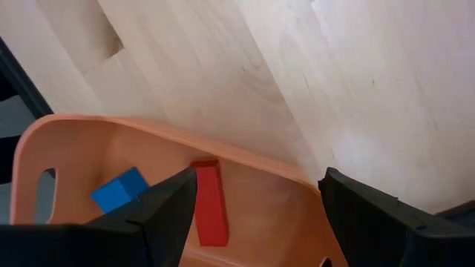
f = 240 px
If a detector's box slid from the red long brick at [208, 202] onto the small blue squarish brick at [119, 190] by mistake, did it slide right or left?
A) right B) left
B
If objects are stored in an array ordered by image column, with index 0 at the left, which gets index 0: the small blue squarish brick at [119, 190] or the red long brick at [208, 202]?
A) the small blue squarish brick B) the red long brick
A
